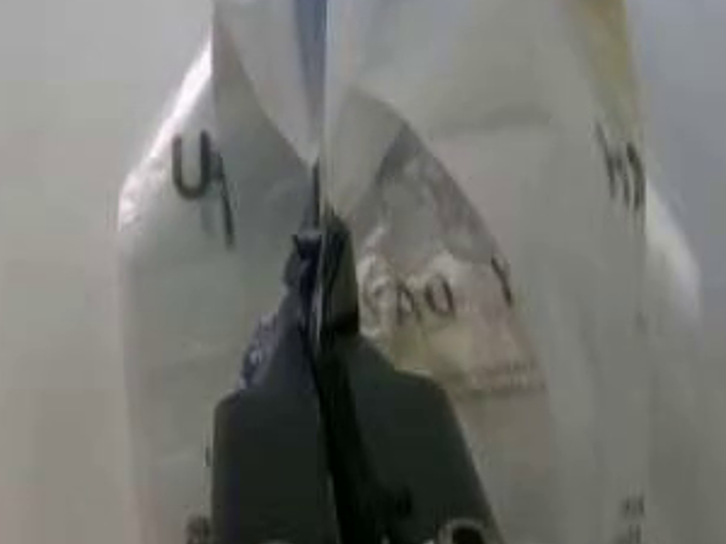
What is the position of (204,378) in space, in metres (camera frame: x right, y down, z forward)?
(-0.099, 0.050, 0.482)

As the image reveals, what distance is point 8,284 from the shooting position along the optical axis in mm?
601

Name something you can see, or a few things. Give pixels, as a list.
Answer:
- garbage bag (468, 83)

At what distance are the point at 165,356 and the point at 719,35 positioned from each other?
1.077 ft

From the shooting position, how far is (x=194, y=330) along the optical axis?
1.574ft

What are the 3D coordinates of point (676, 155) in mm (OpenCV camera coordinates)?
(160, -44, 443)

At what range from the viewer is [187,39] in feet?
1.707

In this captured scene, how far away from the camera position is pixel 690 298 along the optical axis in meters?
0.370

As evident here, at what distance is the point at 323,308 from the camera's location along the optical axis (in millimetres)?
141

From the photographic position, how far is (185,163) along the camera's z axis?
473mm

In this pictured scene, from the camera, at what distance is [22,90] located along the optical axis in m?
0.569

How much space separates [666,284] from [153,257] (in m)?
0.280

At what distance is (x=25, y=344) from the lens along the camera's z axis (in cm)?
60.3
